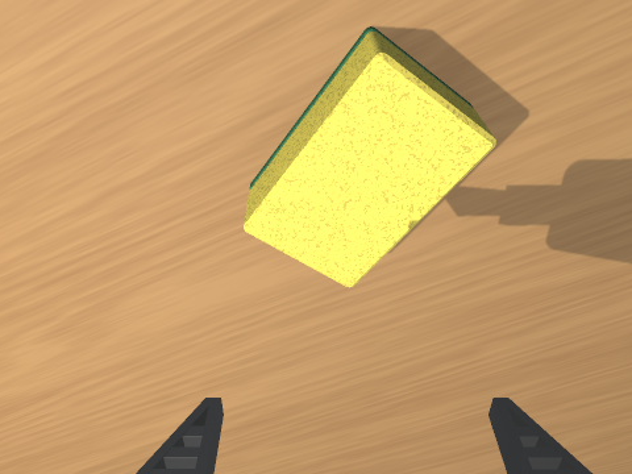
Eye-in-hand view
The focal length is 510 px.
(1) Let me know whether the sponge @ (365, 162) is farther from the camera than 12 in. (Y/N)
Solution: N
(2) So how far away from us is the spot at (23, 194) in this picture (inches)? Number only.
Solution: 9.5
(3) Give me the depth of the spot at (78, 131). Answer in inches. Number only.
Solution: 8.8
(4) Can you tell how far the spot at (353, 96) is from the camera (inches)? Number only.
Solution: 7.1
